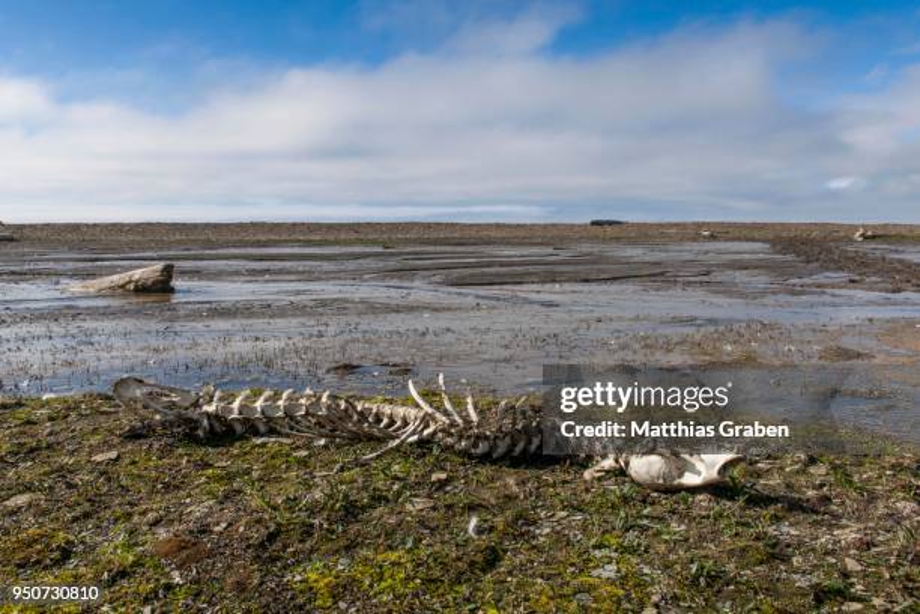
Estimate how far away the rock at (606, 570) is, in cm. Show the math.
Endpoints: (590, 572), (617, 570)
Real size ≈ 15.0 cm
Size in pixels = sqrt((617 - 590)^2 + (572 - 570)^2) = 27 px
Focal length ≈ 710 px
Distance from the camera = focal length * real size / size in pixels = 710 * 15.0 / 27 = 394.4 cm
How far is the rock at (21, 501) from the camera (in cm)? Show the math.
Endpoints: (2, 504), (36, 496)
Real size ≈ 25.4 cm
Size in pixels = sqrt((36 - 2)^2 + (504 - 496)^2) = 35 px
Distance from the camera = focal length * real size / size in pixels = 710 * 25.4 / 35 = 515.3 cm
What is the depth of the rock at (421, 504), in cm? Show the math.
Endpoints: (404, 504), (434, 504)
Real size ≈ 20.5 cm
Size in pixels = 434 - 404 = 30 px
Distance from the camera = focal length * real size / size in pixels = 710 * 20.5 / 30 = 485.2 cm
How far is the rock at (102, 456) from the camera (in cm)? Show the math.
Endpoints: (90, 460), (119, 454)
Real size ≈ 24.8 cm
Size in pixels = sqrt((119 - 90)^2 + (460 - 454)^2) = 30 px
Distance from the camera = focal length * real size / size in pixels = 710 * 24.8 / 30 = 586.9 cm
